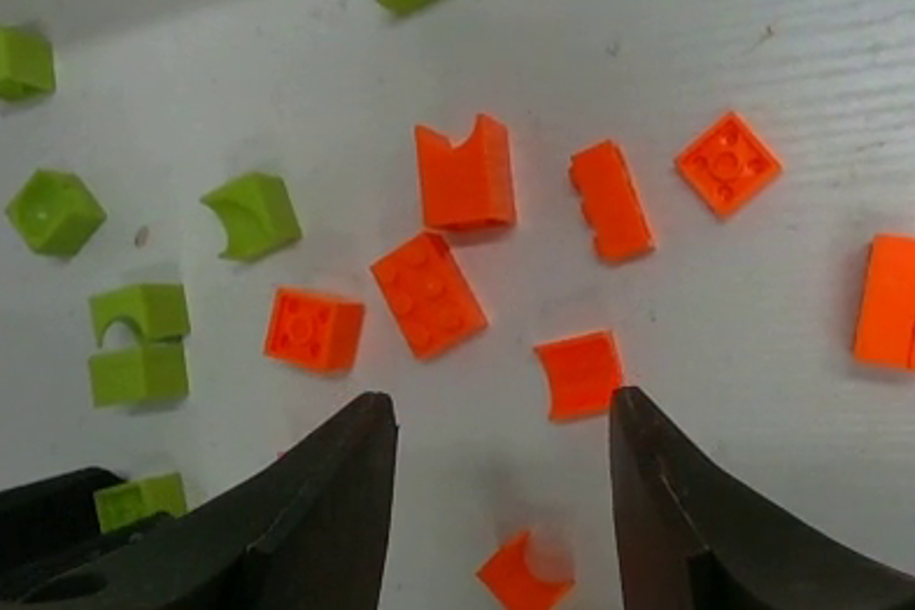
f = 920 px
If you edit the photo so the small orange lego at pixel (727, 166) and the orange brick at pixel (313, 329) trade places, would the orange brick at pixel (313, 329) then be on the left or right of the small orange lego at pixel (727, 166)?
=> right
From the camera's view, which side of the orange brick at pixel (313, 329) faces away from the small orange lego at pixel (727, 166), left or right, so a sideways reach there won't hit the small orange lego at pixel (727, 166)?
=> left
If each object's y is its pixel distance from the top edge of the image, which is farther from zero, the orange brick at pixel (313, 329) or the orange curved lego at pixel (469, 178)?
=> the orange brick
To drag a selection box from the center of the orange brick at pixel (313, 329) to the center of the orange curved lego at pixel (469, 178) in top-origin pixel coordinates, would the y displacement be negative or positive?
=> negative
